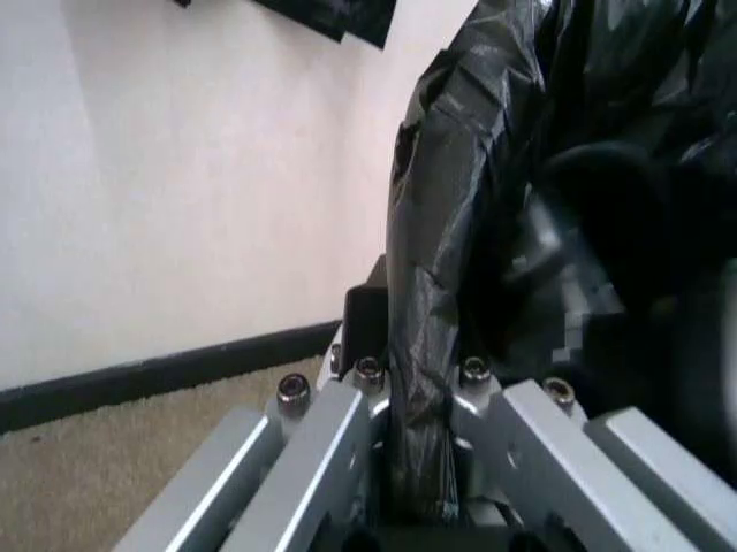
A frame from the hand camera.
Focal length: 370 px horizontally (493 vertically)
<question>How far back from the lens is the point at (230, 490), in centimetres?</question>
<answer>I'd estimate 7 cm.</answer>
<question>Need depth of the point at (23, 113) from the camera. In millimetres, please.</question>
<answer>It's 317 mm away.</answer>
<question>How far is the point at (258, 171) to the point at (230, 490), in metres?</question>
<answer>Best guess: 0.40 m.</answer>
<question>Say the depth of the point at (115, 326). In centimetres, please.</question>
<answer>45 cm.</answer>
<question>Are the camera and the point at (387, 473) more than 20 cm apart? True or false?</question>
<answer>False.</answer>
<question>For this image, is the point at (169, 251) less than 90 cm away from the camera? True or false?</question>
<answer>True.</answer>
